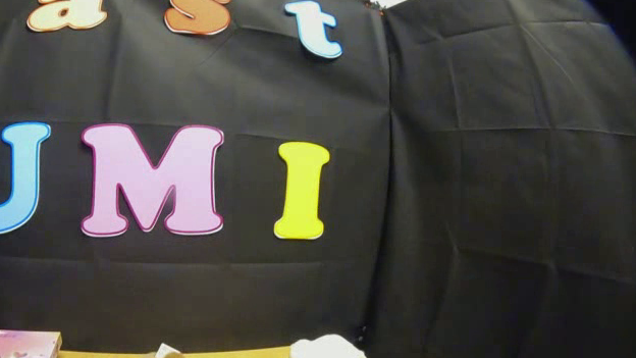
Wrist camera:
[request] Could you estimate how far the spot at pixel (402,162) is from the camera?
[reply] Its depth is about 111.4 centimeters.
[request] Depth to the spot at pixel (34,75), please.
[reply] Its depth is about 60.9 centimeters.
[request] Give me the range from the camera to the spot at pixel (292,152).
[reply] Somewhere near 95.4 centimeters.
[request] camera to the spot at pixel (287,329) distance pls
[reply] 89.6 centimeters.
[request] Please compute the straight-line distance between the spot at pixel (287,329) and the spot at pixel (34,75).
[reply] Around 110.5 centimeters.
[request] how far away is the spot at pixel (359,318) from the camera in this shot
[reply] Estimated at 104.0 centimeters.
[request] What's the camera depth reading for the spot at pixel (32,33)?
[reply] About 60.8 centimeters.
